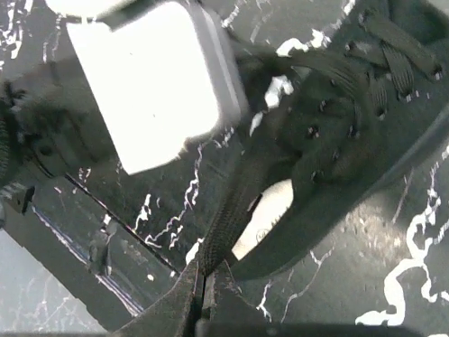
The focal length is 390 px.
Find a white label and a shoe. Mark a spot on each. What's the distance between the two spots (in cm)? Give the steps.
White label: at (276, 199), depth ≈ 29.2 cm
Shoe: at (398, 83), depth ≈ 20.0 cm
Difference across the image ≈ 7.5 cm
Depth difference = 29.2 − 20.0 = 9.2 cm
Distance = √(difference across the image² + depth difference²) = √(7.5² + 9.2²) = 11.9 cm
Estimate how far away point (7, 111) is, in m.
0.16
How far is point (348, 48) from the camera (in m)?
0.21
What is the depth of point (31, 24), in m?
0.40
